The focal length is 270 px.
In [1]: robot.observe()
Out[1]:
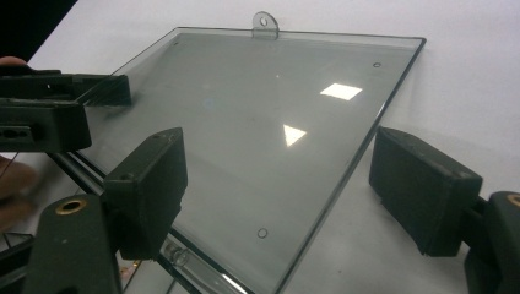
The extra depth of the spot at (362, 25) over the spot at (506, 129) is 0.05 meters.
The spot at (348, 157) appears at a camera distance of 0.11 meters.
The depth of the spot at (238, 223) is 0.12 meters.
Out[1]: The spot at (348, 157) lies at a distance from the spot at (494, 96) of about 0.06 meters.
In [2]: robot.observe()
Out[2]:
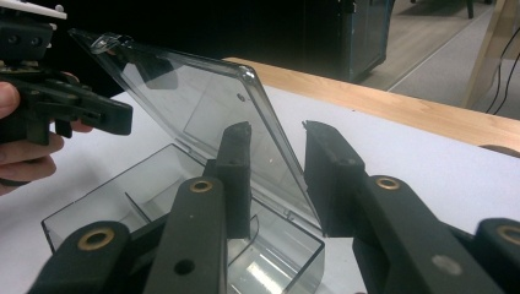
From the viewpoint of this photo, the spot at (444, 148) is 0.26 meters away.
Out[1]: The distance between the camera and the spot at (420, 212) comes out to 0.07 meters.
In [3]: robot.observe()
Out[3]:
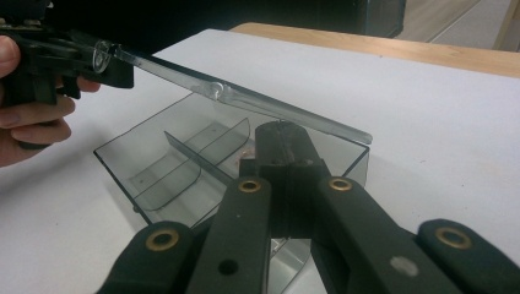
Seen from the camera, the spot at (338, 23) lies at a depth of 1.38 meters.
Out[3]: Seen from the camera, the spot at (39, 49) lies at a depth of 0.19 meters.
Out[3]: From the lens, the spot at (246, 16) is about 1.02 meters away.
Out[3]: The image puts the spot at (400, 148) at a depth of 0.22 meters.
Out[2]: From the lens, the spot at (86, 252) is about 0.05 meters away.
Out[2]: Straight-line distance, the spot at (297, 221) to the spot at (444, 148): 0.19 meters.
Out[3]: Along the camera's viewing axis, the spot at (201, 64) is 0.44 meters out.
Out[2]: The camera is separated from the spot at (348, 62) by 1.50 meters.
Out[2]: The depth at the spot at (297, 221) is 0.17 meters.
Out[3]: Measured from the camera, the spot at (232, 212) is 0.06 meters away.
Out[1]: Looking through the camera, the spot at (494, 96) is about 0.10 meters away.
